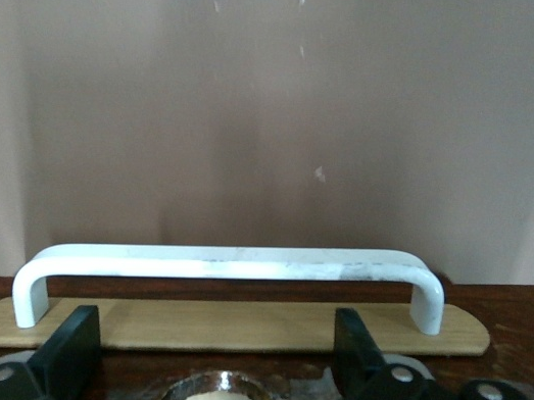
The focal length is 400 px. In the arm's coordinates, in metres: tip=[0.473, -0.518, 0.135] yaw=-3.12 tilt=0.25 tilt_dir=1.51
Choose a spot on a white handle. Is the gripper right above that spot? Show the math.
White handle: pixel (98, 260)
Spot straight below the gripper: (233, 197)
Error right in the picture ≈ -0.051 m
Error up in the picture ≈ 0.024 m (measured parallel to the ground, though from here the point appears below the landing spot)
Picture right, in the arm's axes = (cos(yaw), sin(yaw)) = (cos(-3.12), sin(-3.12)) = (-1.000, -0.022)
Picture up, in the arm's axes = (-sin(yaw), cos(yaw)) = (0.022, -1.000)
Move = error right · picture right + error up · picture up = -0.051 · (-1.000, -0.022) + 0.024 · (0.022, -1.000) = (0.052, -0.023) m
Goal = tip + move = (0.473, -0.518) + (0.052, -0.023) = (0.525, -0.541) m
Distance to move = √(0.052² + (-0.023)²) = 0.057 m
Lined up (within 0.02 m)? 0.057 ≥ 0.02, so no
